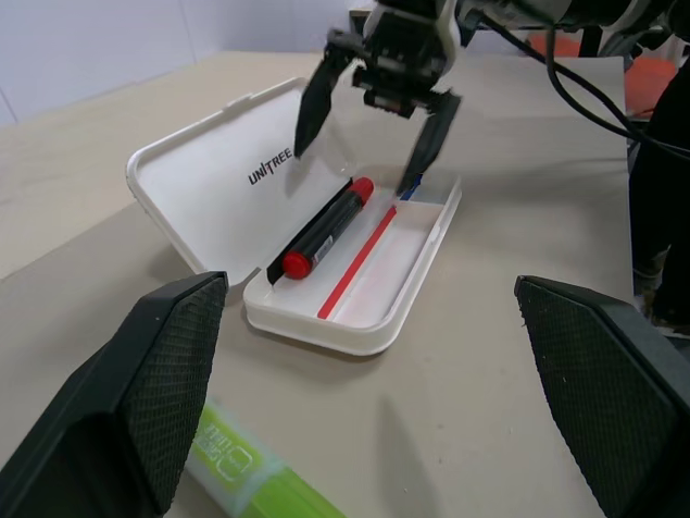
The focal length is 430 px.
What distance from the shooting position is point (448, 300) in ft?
0.792

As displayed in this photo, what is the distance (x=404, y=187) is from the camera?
0.917 feet

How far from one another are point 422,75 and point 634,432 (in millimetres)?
244

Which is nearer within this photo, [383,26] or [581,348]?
[581,348]

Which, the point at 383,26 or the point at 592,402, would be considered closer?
the point at 592,402

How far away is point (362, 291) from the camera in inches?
9.82

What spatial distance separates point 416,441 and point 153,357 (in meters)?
0.139

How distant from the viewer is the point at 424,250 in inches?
10.05

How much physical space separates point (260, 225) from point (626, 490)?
233mm

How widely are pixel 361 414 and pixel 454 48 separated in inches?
8.64

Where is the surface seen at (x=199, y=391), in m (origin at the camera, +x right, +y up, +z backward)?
(-0.029, -0.026, -0.084)

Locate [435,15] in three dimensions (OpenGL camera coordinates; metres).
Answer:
(0.052, 0.141, -0.246)

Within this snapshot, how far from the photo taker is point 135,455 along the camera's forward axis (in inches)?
2.38

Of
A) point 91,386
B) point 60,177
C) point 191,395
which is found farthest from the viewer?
point 60,177

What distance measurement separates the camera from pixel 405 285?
229 mm

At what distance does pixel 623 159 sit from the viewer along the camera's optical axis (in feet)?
1.200

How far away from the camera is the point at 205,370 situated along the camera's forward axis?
88 mm

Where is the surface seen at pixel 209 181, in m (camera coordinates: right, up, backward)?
(-0.078, 0.045, -0.246)

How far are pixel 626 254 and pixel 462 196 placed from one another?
0.389ft

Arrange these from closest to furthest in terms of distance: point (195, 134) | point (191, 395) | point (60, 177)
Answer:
point (191, 395) → point (195, 134) → point (60, 177)

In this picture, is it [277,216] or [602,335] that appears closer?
[602,335]

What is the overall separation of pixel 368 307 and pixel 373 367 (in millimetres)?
39

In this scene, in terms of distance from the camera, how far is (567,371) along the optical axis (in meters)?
0.081
